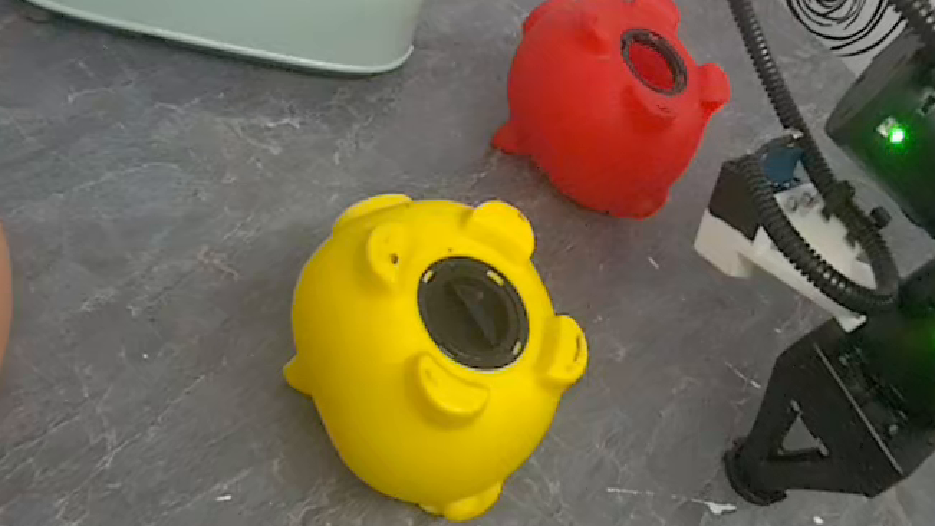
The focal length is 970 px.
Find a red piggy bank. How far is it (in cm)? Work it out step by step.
Position in the image: (588, 122)
Endpoints: (520, 38), (698, 146)
Span in pixels = √((698 - 520)² + (146 - 38)²) = 208 px
Actual span ≈ 11.3 cm
Depth = focal length × actual span / span in pixels = 970 × 11.3 / 208 = 52.7 cm
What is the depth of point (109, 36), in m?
0.529
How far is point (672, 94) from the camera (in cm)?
53.1
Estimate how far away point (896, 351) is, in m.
0.393
